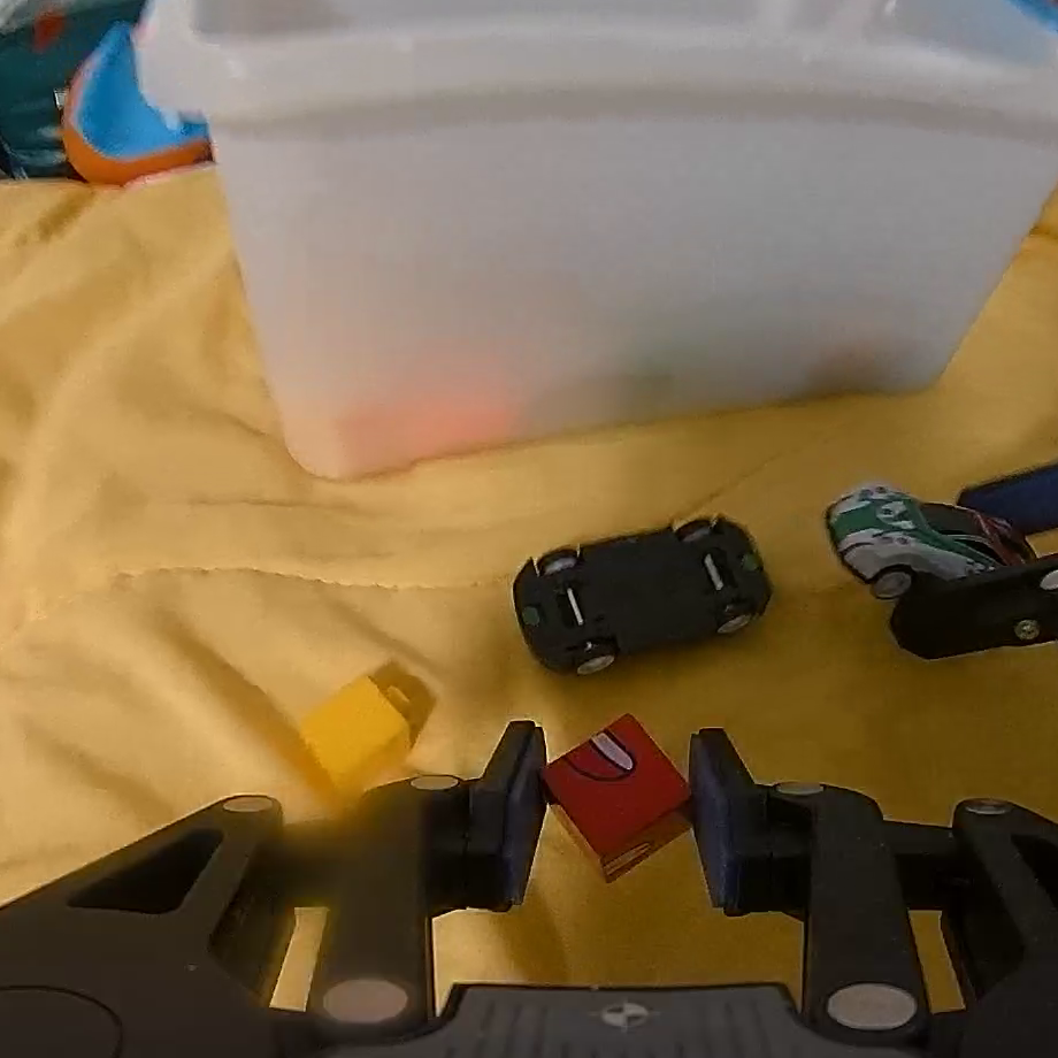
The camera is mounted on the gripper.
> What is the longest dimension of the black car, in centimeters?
6.1 cm
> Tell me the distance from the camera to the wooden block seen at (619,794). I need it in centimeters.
13.8 cm
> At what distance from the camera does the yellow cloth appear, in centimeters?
18.8 cm
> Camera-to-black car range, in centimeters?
20.0 cm
